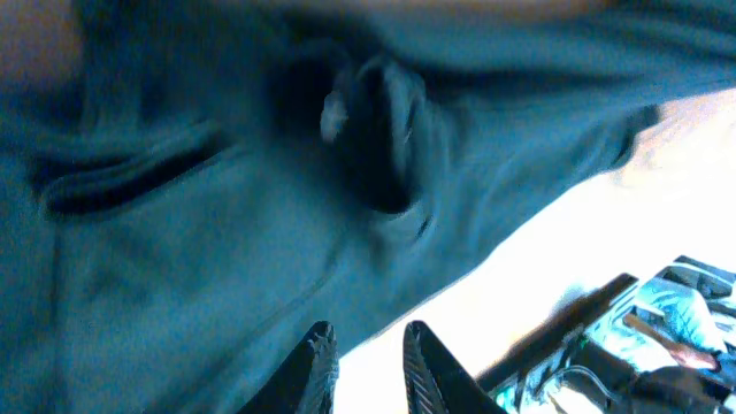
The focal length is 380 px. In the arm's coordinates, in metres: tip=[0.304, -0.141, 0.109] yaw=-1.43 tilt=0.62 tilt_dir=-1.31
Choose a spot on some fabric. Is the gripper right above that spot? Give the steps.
Fabric: pixel (211, 230)
Spot straight below the gripper: (228, 196)
Offset right in the picture ≈ -0.011 m
Offset up in the picture ≈ -0.016 m
Picture right, in the arm's axes = (cos(yaw), sin(yaw)) = (cos(-1.43), sin(-1.43)) = (0.140, -0.990)
Picture up, in the arm's axes = (-sin(yaw), cos(yaw)) = (0.990, 0.140)
Move = offset right · picture right + offset up · picture up = -0.011 · (0.140, -0.990) + (-0.016) · (0.990, 0.140) = (-0.017, 0.009) m
Target = tip + move = (0.304, -0.141) + (-0.017, 0.009) = (0.287, -0.132) m
Distance to move = √((-0.017)² + 0.009²) = 0.019 m
Lined up (within 0.02 m)? 0.019 < 0.02, so yes
